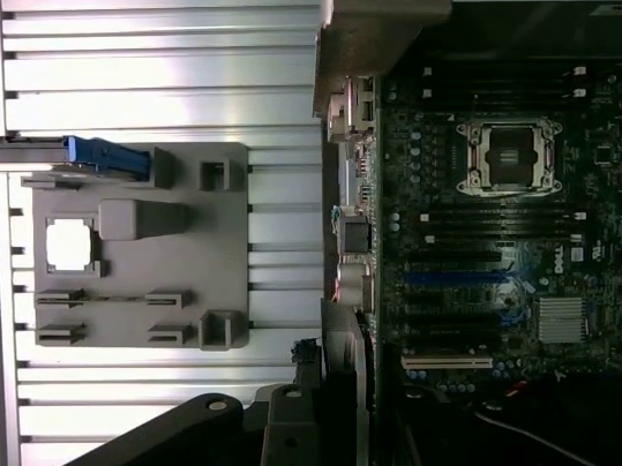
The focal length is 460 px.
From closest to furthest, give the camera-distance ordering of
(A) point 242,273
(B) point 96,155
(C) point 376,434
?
(C) point 376,434 → (B) point 96,155 → (A) point 242,273

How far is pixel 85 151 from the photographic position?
308mm

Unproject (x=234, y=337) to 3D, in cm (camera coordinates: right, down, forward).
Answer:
(-7.4, 10.1, 44.2)

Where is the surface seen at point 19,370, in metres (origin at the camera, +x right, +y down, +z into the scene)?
(-0.308, 0.146, 0.482)

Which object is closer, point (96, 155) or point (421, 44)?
point (96, 155)

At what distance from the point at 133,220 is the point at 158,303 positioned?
0.14m

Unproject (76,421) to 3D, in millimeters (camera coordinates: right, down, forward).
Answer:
(-248, 200, 483)

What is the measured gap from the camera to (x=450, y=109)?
1.410 ft

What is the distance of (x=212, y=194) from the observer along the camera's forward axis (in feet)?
1.50

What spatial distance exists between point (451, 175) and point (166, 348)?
33.7 cm

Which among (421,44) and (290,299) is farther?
(290,299)

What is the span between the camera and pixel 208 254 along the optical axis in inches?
18.15

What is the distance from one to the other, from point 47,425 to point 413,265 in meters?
0.42

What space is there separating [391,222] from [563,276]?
0.580 ft

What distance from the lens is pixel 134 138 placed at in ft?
1.52

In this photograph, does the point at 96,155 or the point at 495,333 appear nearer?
the point at 96,155

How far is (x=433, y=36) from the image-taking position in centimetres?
36.7

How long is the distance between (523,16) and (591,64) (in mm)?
146

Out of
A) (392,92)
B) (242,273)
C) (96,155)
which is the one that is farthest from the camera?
(242,273)

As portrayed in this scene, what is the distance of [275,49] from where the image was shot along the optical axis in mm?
451

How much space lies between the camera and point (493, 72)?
0.43m

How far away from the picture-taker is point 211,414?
0.316 feet

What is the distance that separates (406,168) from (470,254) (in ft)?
0.34
